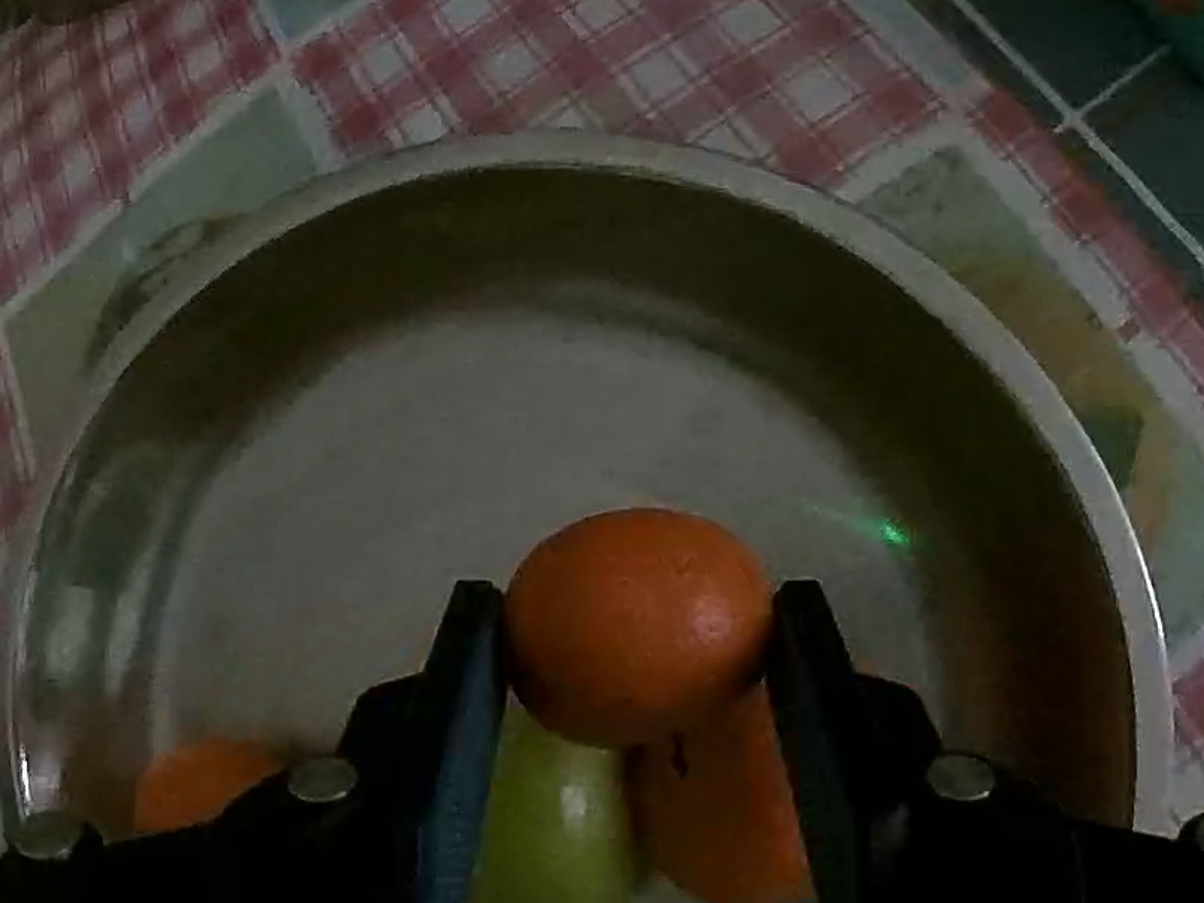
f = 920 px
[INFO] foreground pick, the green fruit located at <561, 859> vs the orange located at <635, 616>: orange
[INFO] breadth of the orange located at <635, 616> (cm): 3.4
